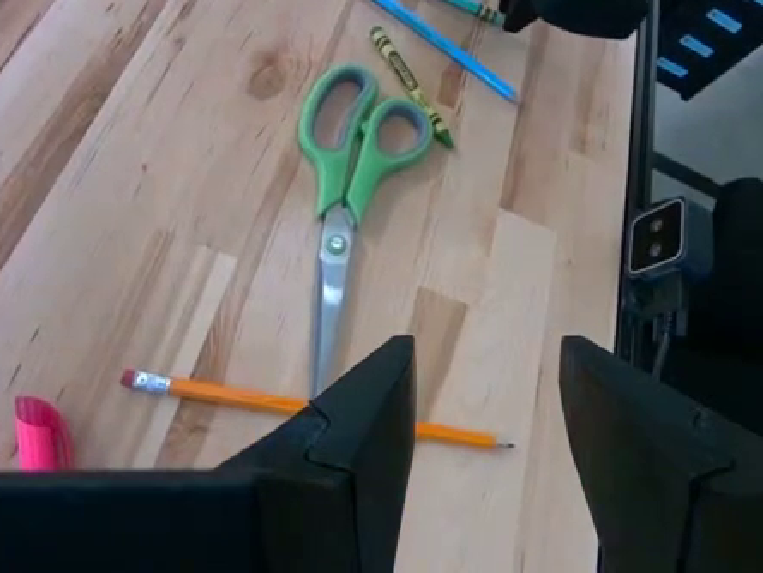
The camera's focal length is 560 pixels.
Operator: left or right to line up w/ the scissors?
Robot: left
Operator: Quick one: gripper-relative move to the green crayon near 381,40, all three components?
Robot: left 5.2 centimeters; up 7.2 centimeters; forward 28.9 centimeters
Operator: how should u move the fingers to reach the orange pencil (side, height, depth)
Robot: left 14.2 centimeters; down 7.2 centimeters; forward 11.0 centimeters
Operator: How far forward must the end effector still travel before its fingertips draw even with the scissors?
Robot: 21.1 centimeters
